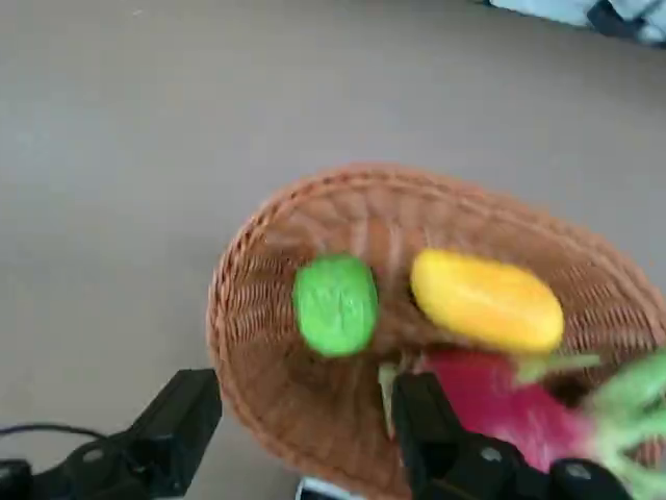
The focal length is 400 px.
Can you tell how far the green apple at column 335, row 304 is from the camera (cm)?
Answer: roughly 28.3 cm
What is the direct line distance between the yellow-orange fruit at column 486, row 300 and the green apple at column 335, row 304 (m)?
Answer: roughly 0.108 m
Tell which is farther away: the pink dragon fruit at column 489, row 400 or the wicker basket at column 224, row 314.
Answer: the wicker basket
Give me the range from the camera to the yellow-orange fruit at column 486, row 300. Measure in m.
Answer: roughly 0.288 m
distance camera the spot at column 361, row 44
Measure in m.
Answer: roughly 0.348 m
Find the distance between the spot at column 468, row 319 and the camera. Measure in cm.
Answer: roughly 29.3 cm
